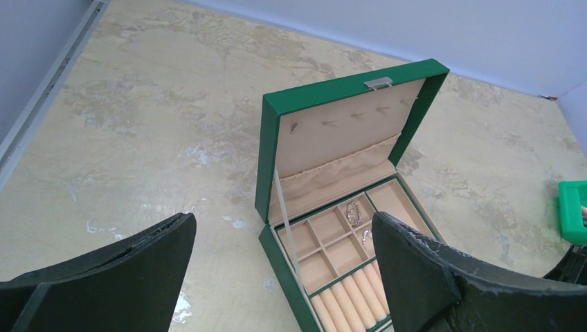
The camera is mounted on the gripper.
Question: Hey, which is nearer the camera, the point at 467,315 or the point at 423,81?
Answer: The point at 467,315.

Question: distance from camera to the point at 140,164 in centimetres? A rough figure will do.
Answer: 42 cm.

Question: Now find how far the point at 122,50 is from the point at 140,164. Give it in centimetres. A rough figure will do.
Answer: 23 cm.

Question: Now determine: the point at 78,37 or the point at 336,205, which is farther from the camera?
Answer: The point at 78,37.

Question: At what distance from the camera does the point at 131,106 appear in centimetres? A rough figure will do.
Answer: 45 cm.

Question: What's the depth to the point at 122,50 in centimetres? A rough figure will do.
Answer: 50 cm.

